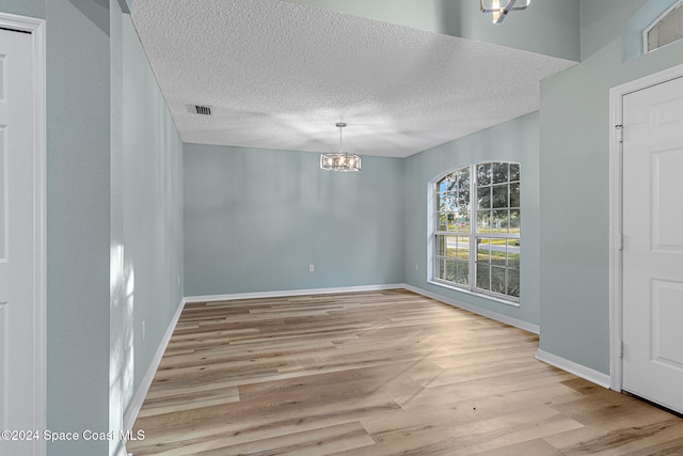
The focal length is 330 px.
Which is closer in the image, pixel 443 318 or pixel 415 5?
pixel 415 5

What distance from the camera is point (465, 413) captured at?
2086mm

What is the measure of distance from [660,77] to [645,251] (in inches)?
45.3

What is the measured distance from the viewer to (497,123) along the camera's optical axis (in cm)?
418

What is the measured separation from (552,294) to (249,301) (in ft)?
13.3

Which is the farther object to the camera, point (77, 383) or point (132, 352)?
point (132, 352)

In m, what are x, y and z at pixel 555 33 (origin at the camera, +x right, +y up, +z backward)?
(1.68, 1.52, -2.56)

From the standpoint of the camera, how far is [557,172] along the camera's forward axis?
9.21ft

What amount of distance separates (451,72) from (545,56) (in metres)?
0.69

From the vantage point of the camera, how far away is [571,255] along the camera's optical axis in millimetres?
2697

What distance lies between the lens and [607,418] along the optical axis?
2.04 m

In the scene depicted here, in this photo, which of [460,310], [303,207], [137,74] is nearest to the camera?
[137,74]

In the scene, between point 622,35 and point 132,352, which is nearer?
point 132,352

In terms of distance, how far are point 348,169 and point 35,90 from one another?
3071 mm

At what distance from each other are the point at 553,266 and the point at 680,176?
107cm

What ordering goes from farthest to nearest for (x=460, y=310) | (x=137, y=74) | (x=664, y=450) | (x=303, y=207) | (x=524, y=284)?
1. (x=303, y=207)
2. (x=460, y=310)
3. (x=524, y=284)
4. (x=137, y=74)
5. (x=664, y=450)

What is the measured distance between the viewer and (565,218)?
2.75 meters

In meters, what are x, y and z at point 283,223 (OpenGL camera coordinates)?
(-1.00, 0.07, -5.62)

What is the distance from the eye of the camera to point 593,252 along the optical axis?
253 cm

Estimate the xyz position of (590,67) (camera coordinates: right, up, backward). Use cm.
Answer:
(196, 126, -257)

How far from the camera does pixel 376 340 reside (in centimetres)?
346

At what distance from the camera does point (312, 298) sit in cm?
538

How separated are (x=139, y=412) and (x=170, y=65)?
2520 mm
